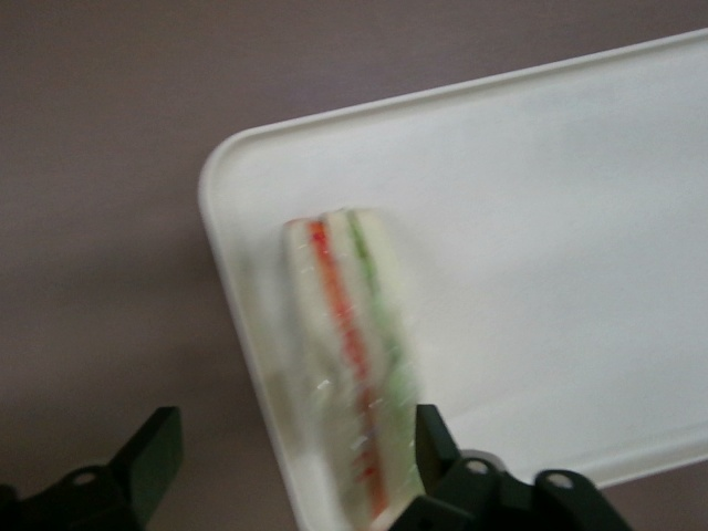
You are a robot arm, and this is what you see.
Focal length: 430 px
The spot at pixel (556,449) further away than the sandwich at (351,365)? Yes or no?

yes

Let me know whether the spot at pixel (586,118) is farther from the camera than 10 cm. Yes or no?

yes

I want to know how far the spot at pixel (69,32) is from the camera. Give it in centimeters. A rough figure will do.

21 cm

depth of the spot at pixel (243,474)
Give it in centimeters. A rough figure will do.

27 cm

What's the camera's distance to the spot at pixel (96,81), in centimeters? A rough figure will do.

22 cm

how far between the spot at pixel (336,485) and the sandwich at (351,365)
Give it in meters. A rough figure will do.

0.06 m

